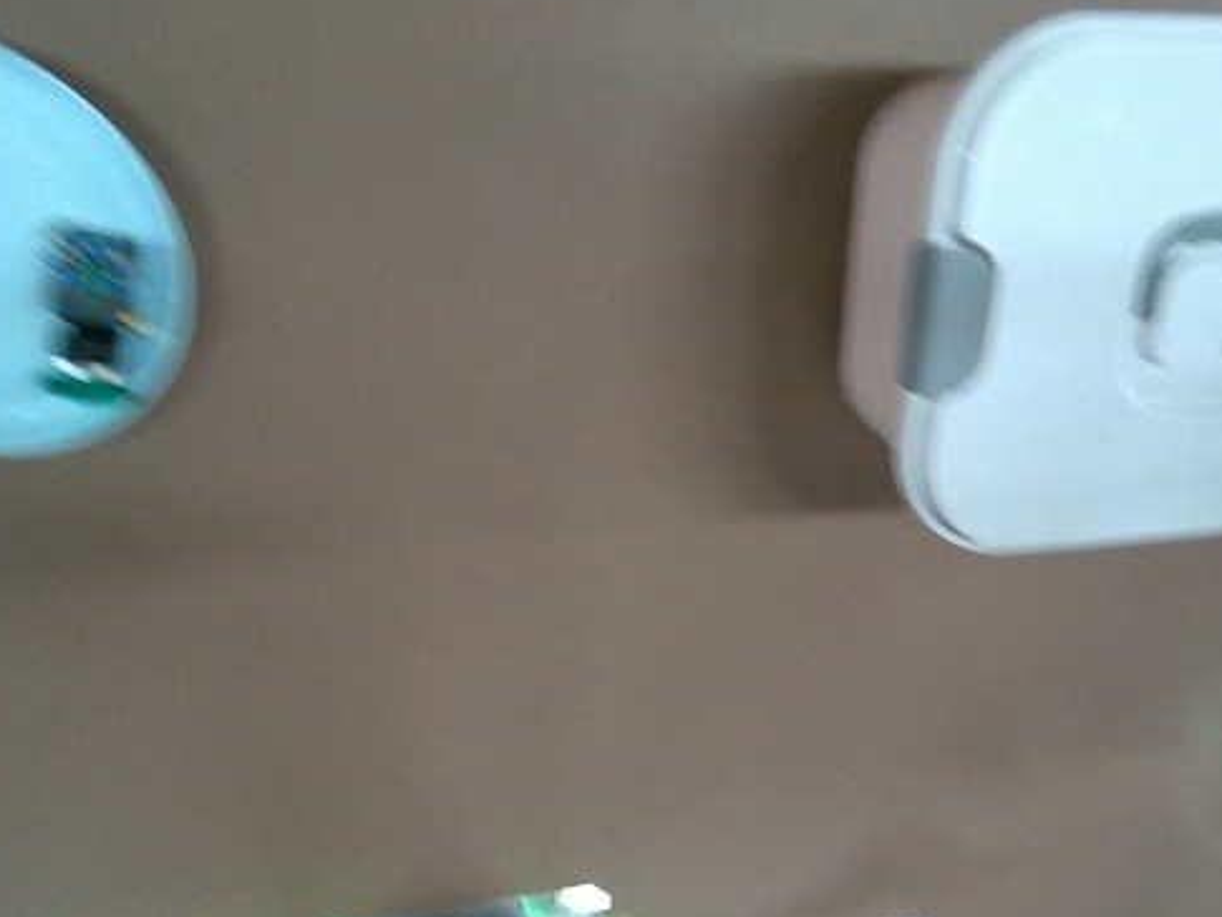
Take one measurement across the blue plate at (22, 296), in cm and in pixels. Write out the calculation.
Physical size: about 17.9 cm
Opposite edges: (22, 56), (22, 454)
Apparent size = 454 - 56 = 398 px
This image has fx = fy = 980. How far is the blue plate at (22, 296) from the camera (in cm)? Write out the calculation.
Distance from the camera = focal length * physical size / apparent size = 980 * 17.9 / 398 = 44.1 cm
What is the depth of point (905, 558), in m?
0.66
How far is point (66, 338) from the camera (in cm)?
45.3
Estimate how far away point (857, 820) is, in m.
0.75
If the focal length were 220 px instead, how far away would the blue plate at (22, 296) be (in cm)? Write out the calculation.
Distance from the camera = focal length * physical size / apparent size = 220 * 17.9 / 398 = 9.9 cm
